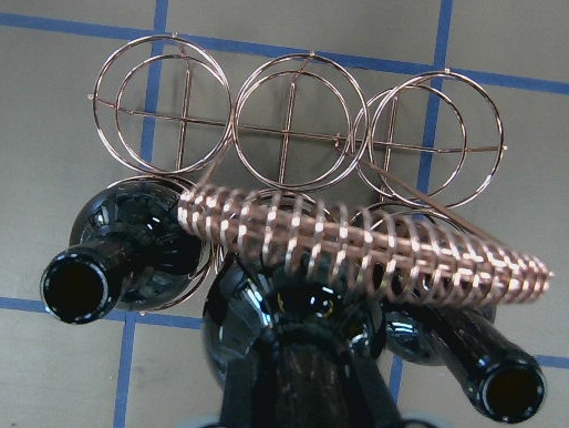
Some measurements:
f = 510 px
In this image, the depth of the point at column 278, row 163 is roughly 0.433m.
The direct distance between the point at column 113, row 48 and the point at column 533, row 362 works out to 0.375m.
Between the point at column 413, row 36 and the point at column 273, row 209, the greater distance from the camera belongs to the point at column 413, row 36.
